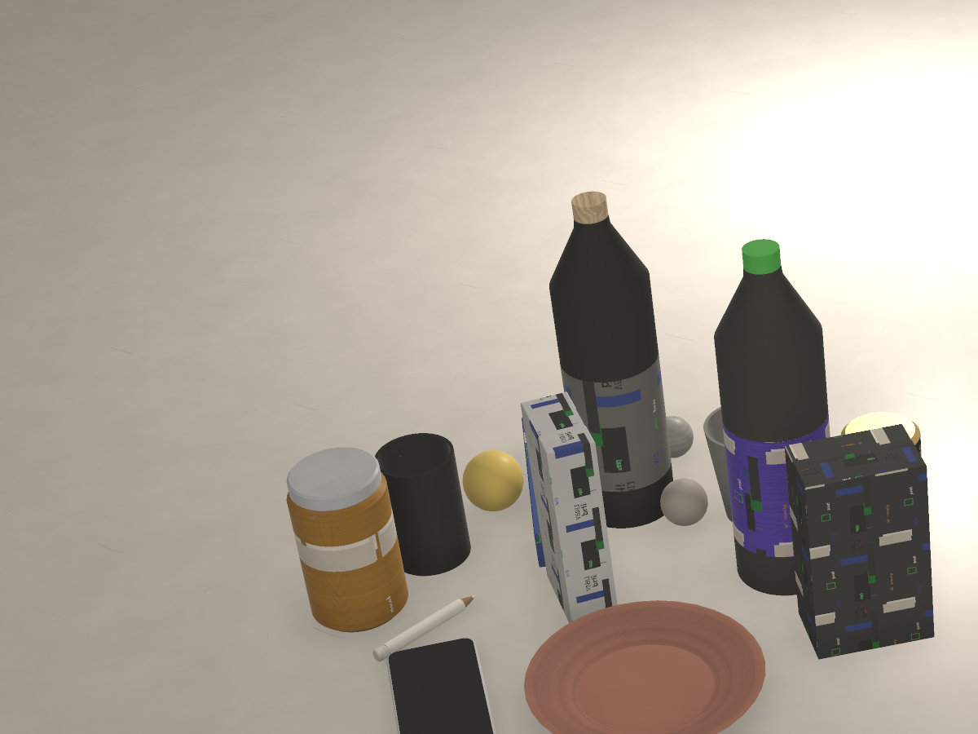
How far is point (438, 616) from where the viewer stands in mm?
1838

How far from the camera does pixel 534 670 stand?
1745 mm

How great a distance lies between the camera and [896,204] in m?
2.407

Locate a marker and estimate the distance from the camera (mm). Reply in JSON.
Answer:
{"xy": [421, 628], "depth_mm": 1828}

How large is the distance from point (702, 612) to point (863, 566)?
0.509 feet

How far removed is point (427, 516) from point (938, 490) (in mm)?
460

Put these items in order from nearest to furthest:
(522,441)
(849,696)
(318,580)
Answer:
(849,696), (318,580), (522,441)

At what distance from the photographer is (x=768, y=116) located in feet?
8.731

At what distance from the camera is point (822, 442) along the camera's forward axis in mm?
1700

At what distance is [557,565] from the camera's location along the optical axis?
1809 mm

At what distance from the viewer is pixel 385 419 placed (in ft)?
7.075

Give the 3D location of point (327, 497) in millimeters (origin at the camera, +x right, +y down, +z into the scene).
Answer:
(-135, 109, 1781)

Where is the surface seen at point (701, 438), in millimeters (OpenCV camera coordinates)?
(204, 68, 2043)

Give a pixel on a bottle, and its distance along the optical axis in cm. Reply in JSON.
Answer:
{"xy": [613, 362], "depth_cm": 184.5}

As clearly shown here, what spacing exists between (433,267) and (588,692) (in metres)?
0.811

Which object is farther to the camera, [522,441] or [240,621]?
[522,441]

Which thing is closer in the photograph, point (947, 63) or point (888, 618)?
point (888, 618)

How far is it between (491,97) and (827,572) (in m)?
1.288

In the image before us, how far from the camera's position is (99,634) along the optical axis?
190.3 cm
